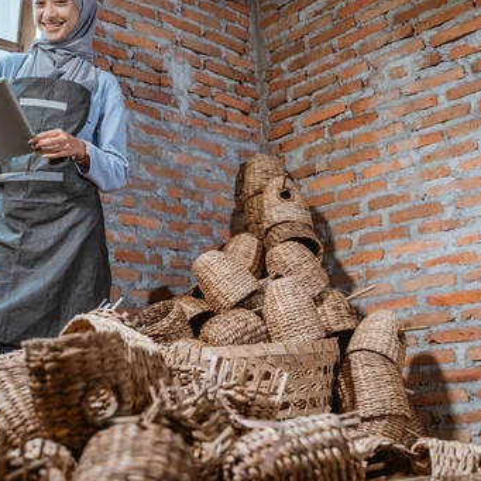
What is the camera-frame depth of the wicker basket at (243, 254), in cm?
389.1
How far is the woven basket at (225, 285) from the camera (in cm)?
350.8
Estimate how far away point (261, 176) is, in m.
4.207
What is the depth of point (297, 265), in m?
3.707
